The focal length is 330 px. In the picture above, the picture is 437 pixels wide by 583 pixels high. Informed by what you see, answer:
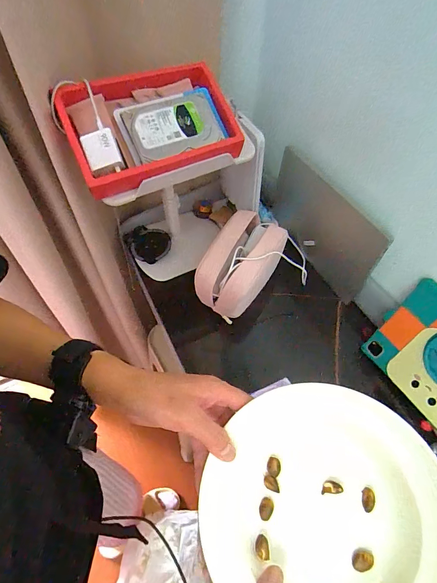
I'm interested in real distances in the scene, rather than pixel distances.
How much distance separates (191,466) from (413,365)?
0.911 metres

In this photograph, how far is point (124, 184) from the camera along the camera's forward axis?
502 millimetres

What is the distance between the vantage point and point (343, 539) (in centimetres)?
27.8

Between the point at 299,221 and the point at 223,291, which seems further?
the point at 299,221

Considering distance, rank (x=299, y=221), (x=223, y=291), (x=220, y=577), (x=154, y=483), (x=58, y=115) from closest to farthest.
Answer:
(x=220, y=577) < (x=58, y=115) < (x=223, y=291) < (x=299, y=221) < (x=154, y=483)

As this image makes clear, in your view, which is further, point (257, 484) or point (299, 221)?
point (299, 221)

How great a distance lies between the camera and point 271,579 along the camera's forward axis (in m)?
0.256

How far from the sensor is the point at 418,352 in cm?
57.0

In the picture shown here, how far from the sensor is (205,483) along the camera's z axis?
287 mm

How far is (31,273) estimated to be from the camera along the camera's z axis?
0.695 meters

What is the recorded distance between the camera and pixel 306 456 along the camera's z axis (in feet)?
0.995

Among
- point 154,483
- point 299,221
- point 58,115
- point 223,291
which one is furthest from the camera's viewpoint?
point 154,483

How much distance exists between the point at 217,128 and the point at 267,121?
0.275 m

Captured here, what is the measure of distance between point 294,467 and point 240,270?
38.2 centimetres

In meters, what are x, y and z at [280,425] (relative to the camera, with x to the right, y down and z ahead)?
(0.058, 0.127, 0.307)

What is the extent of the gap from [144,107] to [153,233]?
0.332m

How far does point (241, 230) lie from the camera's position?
68.2 cm

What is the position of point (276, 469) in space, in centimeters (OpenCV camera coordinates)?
(5.4, 16.6, 30.3)

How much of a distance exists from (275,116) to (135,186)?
0.402 metres

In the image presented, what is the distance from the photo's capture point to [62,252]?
0.748 m

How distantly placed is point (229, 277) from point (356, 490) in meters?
0.409

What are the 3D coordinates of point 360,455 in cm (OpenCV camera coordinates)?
(12.6, 14.6, 28.9)

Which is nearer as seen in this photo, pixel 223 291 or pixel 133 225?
pixel 223 291
